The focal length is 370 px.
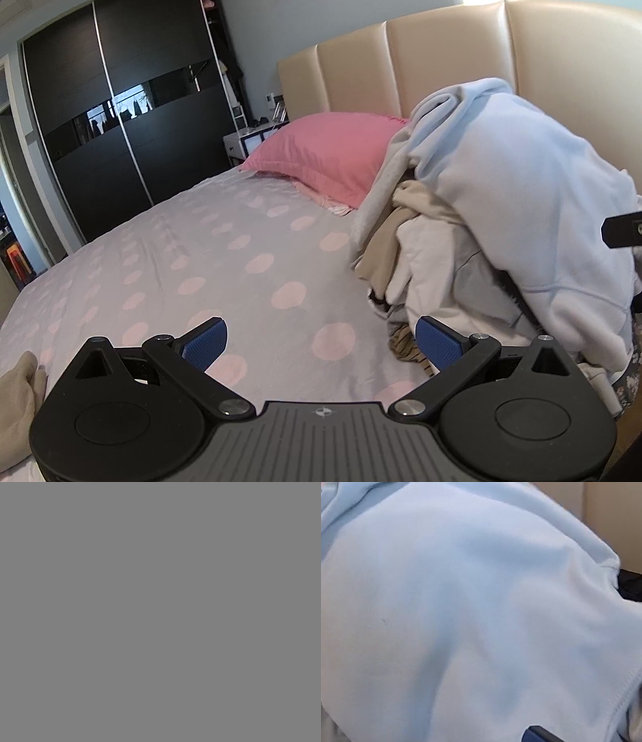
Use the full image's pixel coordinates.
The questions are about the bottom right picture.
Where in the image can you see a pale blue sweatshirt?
(461,612)

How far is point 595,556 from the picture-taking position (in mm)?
385

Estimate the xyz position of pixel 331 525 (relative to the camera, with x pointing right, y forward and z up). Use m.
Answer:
(-0.122, 0.288, 0.075)

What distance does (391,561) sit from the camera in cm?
26.9

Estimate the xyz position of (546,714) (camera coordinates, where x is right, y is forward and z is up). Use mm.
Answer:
(50, 266, -74)

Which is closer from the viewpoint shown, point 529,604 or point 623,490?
point 529,604

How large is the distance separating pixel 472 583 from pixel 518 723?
0.350ft

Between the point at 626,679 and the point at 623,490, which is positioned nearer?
the point at 626,679

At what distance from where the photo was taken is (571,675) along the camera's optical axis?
10.91 inches

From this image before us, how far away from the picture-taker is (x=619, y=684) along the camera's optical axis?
10.92 inches

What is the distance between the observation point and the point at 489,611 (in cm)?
27.5

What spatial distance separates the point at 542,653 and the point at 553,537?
0.103m

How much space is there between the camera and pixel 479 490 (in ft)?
1.096

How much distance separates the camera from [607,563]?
382 mm

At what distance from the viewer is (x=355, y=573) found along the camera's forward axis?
0.271 metres

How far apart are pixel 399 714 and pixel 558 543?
0.622 ft

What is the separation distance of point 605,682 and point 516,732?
0.265 feet

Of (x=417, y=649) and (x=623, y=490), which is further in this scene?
(x=623, y=490)
